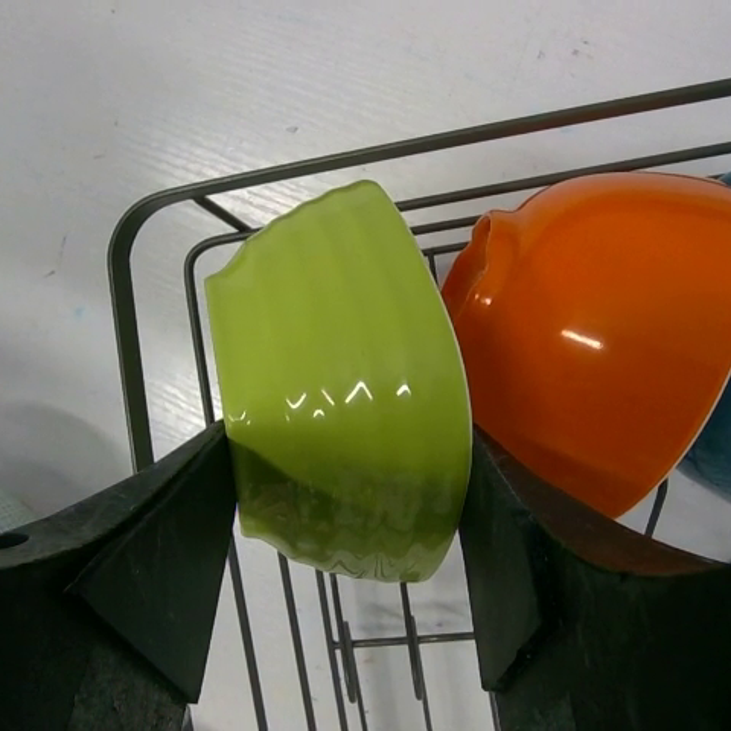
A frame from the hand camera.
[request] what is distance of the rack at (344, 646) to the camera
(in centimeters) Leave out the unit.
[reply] 29.8
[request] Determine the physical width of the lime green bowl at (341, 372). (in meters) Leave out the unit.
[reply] 0.053
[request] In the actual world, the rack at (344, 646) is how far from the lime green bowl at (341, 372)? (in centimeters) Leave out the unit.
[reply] 22.3
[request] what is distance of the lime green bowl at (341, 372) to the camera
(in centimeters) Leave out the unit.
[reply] 12.4
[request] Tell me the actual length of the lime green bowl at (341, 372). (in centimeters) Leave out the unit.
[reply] 9.3
